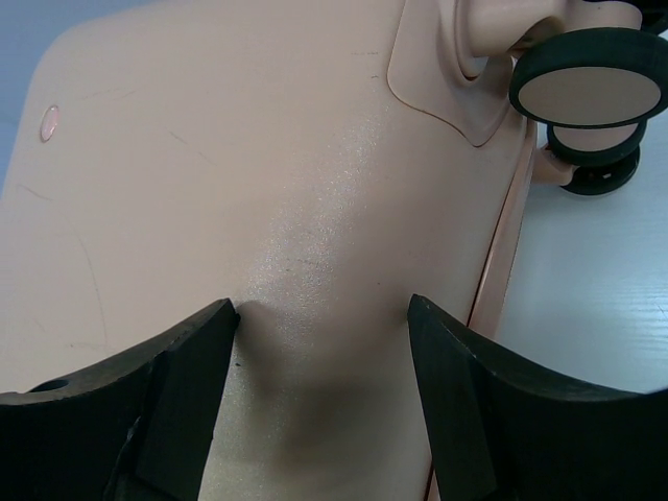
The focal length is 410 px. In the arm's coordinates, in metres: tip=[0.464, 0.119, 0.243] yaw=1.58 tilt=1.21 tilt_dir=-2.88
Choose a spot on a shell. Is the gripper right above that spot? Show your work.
Shell: pixel (261, 157)
Going straight down, the gripper lands at: (321, 306)
Gap right in the image ≈ -0.020 m
Gap up in the image ≈ 0.060 m
Image right, in the arm's axes = (cos(yaw), sin(yaw)) = (cos(1.58), sin(1.58)) = (-0.009, 1.000)
Image up, in the arm's axes = (-sin(yaw), cos(yaw)) = (-1.000, -0.009)
Move = gap right × image right + gap up × image up = -0.020 × (-0.009, 1.000) + 0.060 × (-1.000, -0.009) = (-0.060, -0.021) m
Goal = tip + move = (0.464, 0.119) + (-0.060, -0.021) = (0.404, 0.098) m
Distance to move = √((-0.060)² + (-0.021)²) = 0.064 m
Lined up (within 0.02 m)? 0.064 ≥ 0.02, so no
